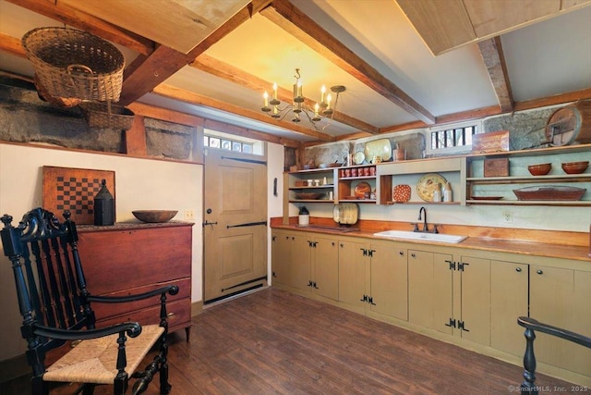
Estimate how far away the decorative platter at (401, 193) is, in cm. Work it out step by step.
Edges: (392, 193), (411, 193)
Physical size ~ 25.5 cm
Size in pixels = 411 - 392 = 19 px
Focal length ~ 270 px
Distance = focal length * physical size / size in pixels = 270 * 25.5 / 19 = 362.4 cm
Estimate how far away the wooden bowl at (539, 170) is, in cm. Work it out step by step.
Edges: (527, 170), (552, 167)
Physical size ~ 22.9 cm
Size in pixels = sqrt((552 - 527)**2 + (170 - 167)**2) = 25 px
Distance = focal length * physical size / size in pixels = 270 * 22.9 / 25 = 247.3 cm
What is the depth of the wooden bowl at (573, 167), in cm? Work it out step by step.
Edges: (561, 167), (589, 165)
Physical size ~ 24.4 cm
Size in pixels = sqrt((589 - 561)**2 + (167 - 165)**2) = 28 px
Distance = focal length * physical size / size in pixels = 270 * 24.4 / 28 = 235.3 cm
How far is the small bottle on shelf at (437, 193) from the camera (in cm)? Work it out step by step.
Edges: (437, 183), (437, 202)
Physical size ~ 22.8 cm
Size in pixels = 202 - 183 = 19 px
Distance = focal length * physical size / size in pixels = 270 * 22.8 / 19 = 324.0 cm
